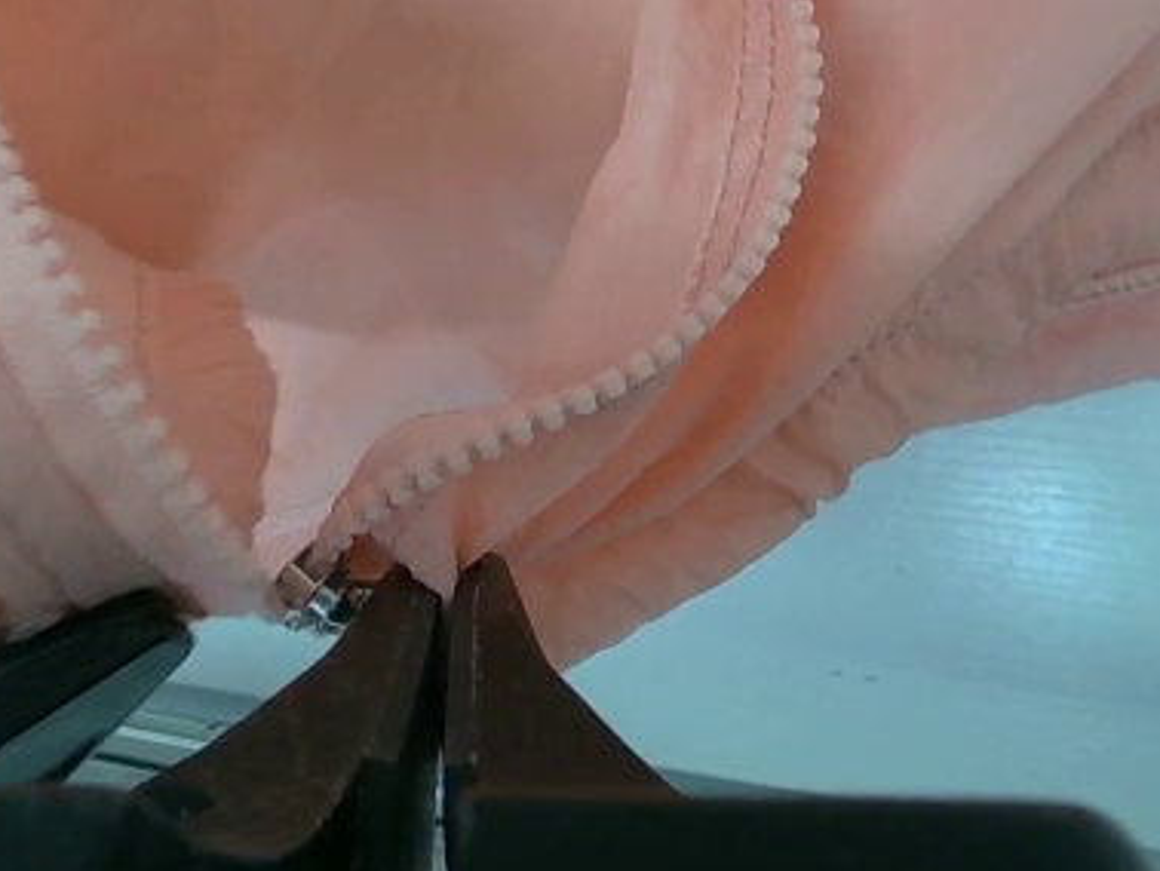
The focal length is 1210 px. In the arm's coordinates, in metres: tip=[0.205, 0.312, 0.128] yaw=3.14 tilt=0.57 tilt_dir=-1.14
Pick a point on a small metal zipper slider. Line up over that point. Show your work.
Small metal zipper slider: pixel (320, 605)
Spot straight below the gripper: (616, 338)
Offset right in the picture: about -0.009 m
Offset up in the picture: about 0.006 m, ignoring height (the point only appears below the landing spot because of the viewpoint)
Picture right, in the arm's axes = (cos(yaw), sin(yaw)) = (cos(3.14), sin(3.14)) = (-1.000, 0.002)
Picture up, in the arm's axes = (-sin(yaw), cos(yaw)) = (-0.002, -1.000)
Move = offset right * picture right + offset up * picture up = -0.009 * (-1.000, 0.002) + 0.006 * (-0.002, -1.000) = (0.009, -0.006) m
Goal = tip + move = (0.205, 0.312) + (0.009, -0.006) = (0.214, 0.306) m
Length of the move = sqrt(0.009^2 + (-0.006)^2) = 0.011 m
Lined up before the move (within 0.02 m)? 0.011 < 0.02, so yes
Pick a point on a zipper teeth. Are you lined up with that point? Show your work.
Zipper teeth: pixel (544, 415)
Spot straight below the gripper: (616, 338)
Offset right in the picture: about 0.012 m, ignoring height (the point only appears left of the landing spot because of the viewpoint)
Offset up in the picture: about 0.025 m, ignoring height (the point only appears below the landing spot because of the viewpoint)
Picture right, in the arm's axes = (cos(yaw), sin(yaw)) = (cos(3.14), sin(3.14)) = (-1.000, 0.002)
Picture up, in the arm's axes = (-sin(yaw), cos(yaw)) = (-0.002, -1.000)
Move = offset right * picture right + offset up * picture up = 0.012 * (-1.000, 0.002) + 0.025 * (-0.002, -1.000) = (-0.012, -0.025) m
Goal = tip + move = (0.205, 0.312) + (-0.012, -0.025) = (0.193, 0.287) m
Length of the move = sqrt((-0.012)^2 + (-0.025)^2) = 0.028 m
Lined up (within 0.02 m)? 0.028 >= 0.02, so no
